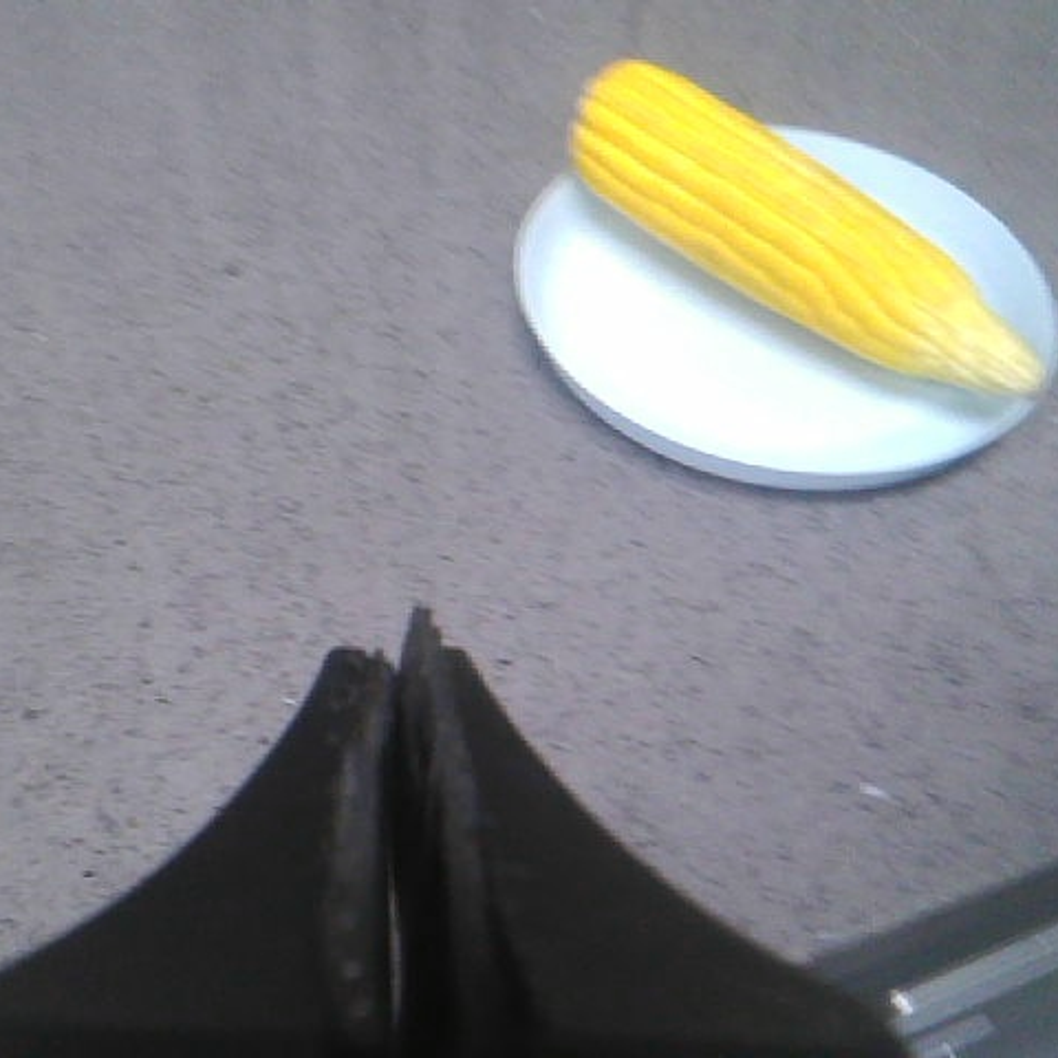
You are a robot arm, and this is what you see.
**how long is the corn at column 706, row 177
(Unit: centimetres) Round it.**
Looks like 18 centimetres.

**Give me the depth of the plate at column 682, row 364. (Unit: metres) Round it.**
Somewhere near 0.38 metres.

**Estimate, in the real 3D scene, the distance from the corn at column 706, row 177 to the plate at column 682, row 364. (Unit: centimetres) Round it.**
Looks like 6 centimetres.

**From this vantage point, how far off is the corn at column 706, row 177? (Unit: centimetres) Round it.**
38 centimetres, roughly.

